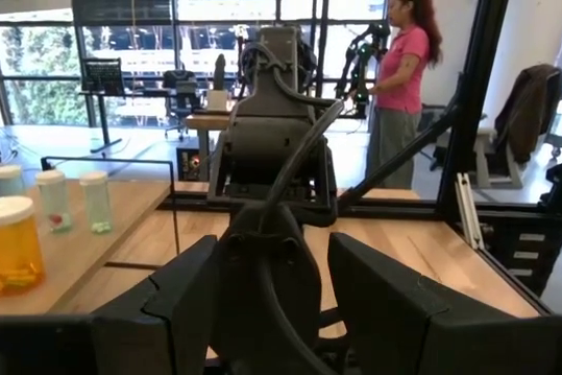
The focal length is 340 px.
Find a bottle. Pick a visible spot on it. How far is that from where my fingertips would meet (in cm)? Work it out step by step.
Where the fingertips would meet: pixel (272, 249), depth ≈ 11.0 cm
Bottle: pixel (51, 181), depth ≈ 33.1 cm
Forward = object depth - fingertip depth = 33.1 - 11.0 = 22.1 cm
Right of the fingertips ≈ -19.7 cm
Down from the fingertips ≈ -2.8 cm
Straight-line distance = √(forward² + right² + down²) = √(22.1² + (-19.7)² + (-2.8)²) = 29.7 cm
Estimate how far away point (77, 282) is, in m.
0.277
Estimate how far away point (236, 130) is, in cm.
22.0
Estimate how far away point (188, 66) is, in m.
3.717
